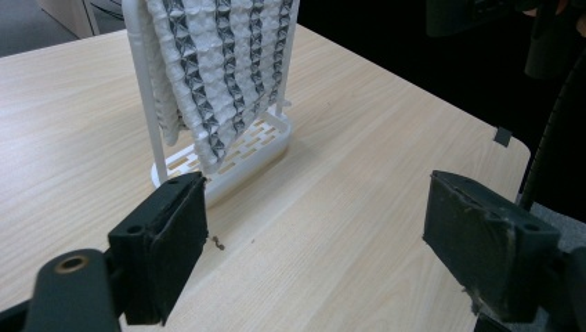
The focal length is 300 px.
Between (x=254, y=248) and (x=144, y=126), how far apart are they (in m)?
0.194

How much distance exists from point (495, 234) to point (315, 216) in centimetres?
23.7

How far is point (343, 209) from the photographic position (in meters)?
0.312

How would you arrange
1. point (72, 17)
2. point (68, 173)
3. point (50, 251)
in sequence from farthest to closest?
point (72, 17), point (68, 173), point (50, 251)

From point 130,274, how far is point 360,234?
25.8cm

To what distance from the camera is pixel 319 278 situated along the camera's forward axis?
25.7cm

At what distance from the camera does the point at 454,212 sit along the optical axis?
0.263 feet

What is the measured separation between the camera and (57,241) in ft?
0.783

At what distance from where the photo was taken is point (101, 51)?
1.389ft

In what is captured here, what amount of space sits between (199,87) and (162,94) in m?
0.044

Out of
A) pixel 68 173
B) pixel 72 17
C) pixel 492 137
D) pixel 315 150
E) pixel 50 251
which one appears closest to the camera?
pixel 50 251

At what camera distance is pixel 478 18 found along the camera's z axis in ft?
0.501

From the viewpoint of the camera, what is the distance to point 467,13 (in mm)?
150

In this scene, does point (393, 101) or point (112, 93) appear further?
point (393, 101)

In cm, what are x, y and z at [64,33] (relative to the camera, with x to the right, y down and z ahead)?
(-116.5, -67.4, 151.5)

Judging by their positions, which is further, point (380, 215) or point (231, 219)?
point (380, 215)

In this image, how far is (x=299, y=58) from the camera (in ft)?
1.668

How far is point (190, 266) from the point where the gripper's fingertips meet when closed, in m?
0.054

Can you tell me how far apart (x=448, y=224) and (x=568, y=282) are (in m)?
0.028

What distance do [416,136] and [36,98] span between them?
1.558 ft

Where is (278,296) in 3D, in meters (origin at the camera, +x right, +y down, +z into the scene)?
(-0.012, 0.105, 0.241)

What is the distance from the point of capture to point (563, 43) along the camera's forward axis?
210 millimetres

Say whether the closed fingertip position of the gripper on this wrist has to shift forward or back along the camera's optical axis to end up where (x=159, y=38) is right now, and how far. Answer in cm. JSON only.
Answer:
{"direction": "forward", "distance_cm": 4.0}

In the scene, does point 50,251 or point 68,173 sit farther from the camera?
point 68,173

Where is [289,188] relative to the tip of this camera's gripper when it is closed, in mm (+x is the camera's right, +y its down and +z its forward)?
(-13, 16, 205)

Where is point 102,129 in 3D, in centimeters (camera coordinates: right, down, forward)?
(-20.9, -4.0, 32.7)

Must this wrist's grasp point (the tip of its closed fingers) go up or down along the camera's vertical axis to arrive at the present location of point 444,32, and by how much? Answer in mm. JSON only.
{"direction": "up", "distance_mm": 77}
